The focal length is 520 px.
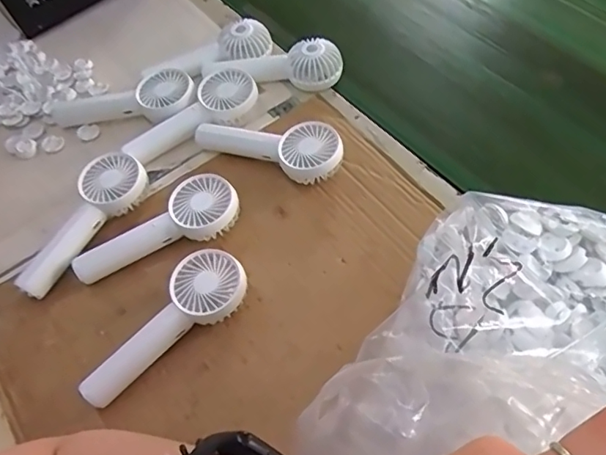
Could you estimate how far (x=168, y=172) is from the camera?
51.5cm

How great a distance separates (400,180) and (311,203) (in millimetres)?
85

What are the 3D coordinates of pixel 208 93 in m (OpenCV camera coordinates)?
(-0.092, -0.131, 0.526)

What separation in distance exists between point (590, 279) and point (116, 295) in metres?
0.360

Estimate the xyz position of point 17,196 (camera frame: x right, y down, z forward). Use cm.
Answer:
(-27.3, -2.9, 51.9)

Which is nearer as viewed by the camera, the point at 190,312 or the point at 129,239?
the point at 190,312

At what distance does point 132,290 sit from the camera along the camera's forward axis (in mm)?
450

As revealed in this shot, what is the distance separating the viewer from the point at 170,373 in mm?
397

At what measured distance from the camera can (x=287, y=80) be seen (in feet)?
1.831

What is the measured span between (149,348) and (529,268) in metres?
0.275

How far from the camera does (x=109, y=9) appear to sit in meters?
0.652

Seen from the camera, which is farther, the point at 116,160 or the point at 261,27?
the point at 261,27

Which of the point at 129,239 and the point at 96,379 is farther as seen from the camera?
the point at 129,239

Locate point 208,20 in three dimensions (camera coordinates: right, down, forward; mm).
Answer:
(-109, -242, 631)

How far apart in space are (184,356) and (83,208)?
15.9 cm

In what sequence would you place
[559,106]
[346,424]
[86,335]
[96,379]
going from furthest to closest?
[559,106] → [86,335] → [96,379] → [346,424]

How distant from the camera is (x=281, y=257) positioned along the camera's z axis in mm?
442

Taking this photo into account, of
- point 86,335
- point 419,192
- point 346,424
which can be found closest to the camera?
point 346,424

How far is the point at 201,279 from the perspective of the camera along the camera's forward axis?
1.340 ft

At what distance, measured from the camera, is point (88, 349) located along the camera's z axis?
0.419 metres

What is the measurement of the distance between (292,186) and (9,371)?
0.274 metres

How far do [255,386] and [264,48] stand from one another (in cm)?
36.2

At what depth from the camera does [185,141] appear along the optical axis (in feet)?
1.712
